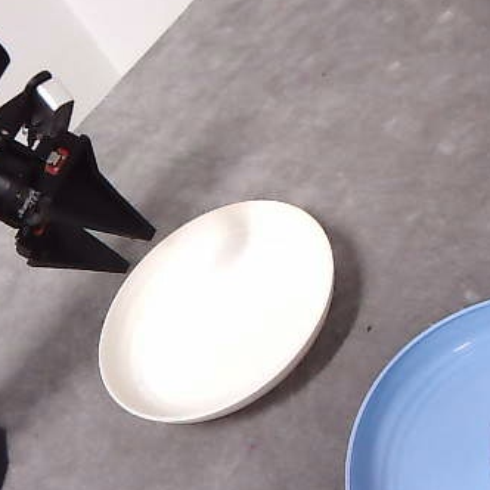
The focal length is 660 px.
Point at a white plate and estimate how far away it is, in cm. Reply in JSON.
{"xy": [217, 307], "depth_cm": 51.4}
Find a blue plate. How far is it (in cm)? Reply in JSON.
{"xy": [458, 447], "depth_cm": 35.6}
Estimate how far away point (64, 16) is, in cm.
134.4
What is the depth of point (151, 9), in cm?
122.0
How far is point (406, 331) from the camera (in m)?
0.423
